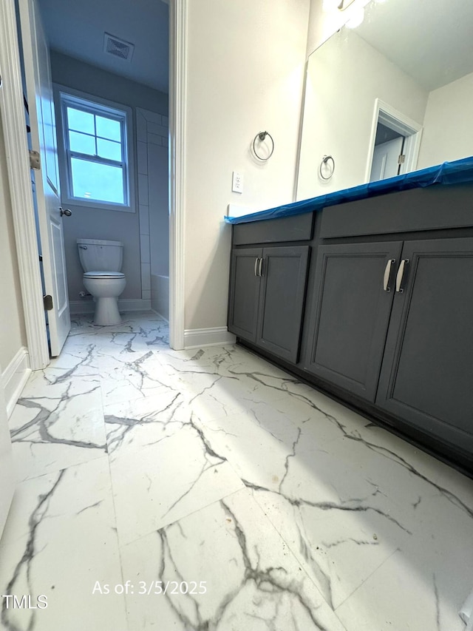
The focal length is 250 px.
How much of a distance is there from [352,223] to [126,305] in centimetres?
252

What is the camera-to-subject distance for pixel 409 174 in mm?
741

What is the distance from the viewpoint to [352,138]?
164 cm

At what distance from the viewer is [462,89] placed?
43.6 inches

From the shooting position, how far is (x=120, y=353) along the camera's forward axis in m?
1.52

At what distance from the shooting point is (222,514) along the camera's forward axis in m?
0.58

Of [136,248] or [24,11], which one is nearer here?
[24,11]

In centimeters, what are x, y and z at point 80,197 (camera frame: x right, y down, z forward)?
(-155, -116, 248)

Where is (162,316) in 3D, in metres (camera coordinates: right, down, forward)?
(-0.75, 0.02, 2.55)

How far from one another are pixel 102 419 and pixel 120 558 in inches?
19.9

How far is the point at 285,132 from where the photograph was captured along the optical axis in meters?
1.69

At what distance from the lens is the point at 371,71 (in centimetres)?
148

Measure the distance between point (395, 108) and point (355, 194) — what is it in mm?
993

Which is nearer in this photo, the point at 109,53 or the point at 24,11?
the point at 24,11

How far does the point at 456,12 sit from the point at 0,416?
7.22ft

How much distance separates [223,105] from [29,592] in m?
2.03

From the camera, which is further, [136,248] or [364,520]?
[136,248]

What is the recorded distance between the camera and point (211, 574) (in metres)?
0.47

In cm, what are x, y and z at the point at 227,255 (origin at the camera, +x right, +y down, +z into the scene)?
(-6, -40, 168)

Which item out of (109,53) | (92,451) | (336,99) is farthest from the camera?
(109,53)

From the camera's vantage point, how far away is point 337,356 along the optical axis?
101 centimetres

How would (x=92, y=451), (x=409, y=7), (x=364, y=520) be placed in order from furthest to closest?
(x=409, y=7), (x=92, y=451), (x=364, y=520)

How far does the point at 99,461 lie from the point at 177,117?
163cm
